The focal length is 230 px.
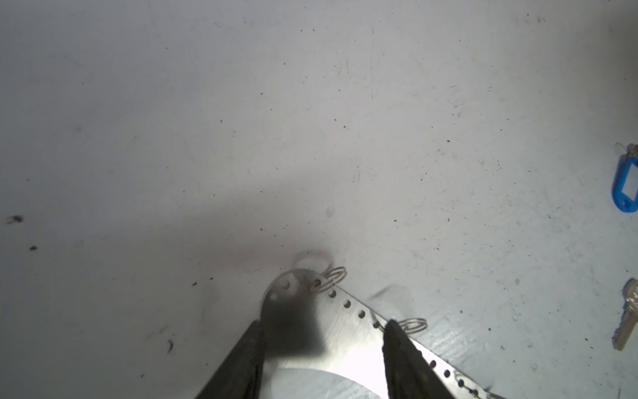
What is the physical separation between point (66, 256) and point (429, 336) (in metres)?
0.200

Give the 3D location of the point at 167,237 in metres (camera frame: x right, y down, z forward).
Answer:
(-0.081, 0.019, 0.127)

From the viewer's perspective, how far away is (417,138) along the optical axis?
0.535ft

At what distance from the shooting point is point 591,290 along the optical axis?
0.539 feet

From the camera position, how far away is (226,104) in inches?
5.73

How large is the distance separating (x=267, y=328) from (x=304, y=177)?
0.267 feet

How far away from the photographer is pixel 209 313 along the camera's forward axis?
0.407 ft

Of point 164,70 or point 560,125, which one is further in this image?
point 560,125

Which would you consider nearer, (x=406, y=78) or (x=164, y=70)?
(x=164, y=70)

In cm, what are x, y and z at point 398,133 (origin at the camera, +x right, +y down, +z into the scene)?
(5.6, -4.3, 16.1)

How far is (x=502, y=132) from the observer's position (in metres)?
0.176

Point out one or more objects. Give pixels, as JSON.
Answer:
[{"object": "red-tagged key", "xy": [628, 319]}, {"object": "blue-tagged key", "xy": [628, 185]}, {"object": "keyring", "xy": [412, 326]}]

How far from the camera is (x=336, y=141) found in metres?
0.153

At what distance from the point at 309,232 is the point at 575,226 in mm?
200

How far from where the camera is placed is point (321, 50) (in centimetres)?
16.3

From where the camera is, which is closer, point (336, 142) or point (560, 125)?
point (336, 142)

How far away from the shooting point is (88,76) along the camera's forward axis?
0.135 meters

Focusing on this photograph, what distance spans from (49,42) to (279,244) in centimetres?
17.0
